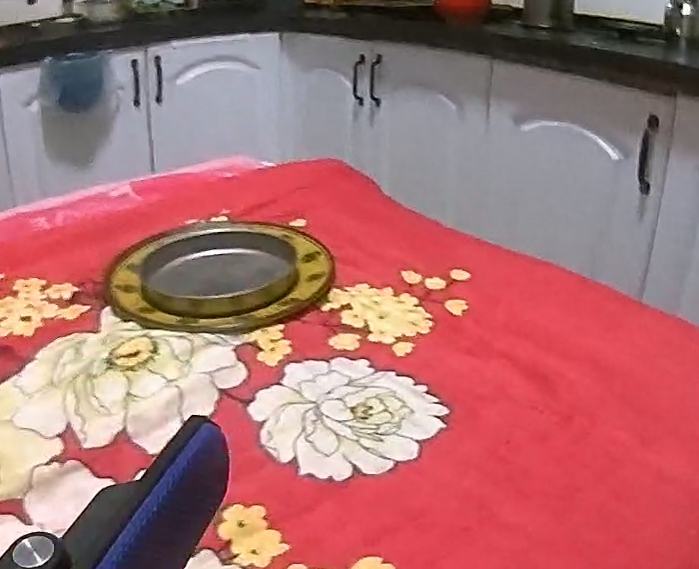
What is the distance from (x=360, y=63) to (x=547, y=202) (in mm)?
617

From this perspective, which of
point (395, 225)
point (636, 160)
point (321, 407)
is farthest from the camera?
point (636, 160)

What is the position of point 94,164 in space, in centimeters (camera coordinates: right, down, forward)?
(-68.2, -30.0, 150.3)

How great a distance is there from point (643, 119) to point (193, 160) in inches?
47.65

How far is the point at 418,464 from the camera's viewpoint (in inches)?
12.71

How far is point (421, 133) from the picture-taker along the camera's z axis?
1300 millimetres

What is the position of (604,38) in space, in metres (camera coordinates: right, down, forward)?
(0.486, -0.486, 1.062)

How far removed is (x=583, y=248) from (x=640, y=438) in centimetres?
74.9

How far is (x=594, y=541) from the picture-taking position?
26.5cm

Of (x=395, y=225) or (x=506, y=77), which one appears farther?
(x=506, y=77)

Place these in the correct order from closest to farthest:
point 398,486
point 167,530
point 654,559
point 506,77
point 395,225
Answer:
point 167,530 → point 654,559 → point 398,486 → point 395,225 → point 506,77

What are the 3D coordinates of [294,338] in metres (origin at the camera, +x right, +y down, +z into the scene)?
(-0.040, 0.038, 0.434)

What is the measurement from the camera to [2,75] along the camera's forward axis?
50.62 inches

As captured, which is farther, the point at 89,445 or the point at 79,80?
the point at 79,80

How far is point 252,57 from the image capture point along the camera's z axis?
1655mm

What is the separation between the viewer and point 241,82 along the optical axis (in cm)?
166.0

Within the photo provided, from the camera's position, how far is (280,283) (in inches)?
18.63

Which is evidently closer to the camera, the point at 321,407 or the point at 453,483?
the point at 453,483

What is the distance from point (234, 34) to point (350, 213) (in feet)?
3.94

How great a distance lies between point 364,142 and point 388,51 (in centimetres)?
24.5

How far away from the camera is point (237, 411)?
36.0 centimetres

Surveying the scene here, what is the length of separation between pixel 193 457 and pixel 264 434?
0.25 meters

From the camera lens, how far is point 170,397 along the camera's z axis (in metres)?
0.36
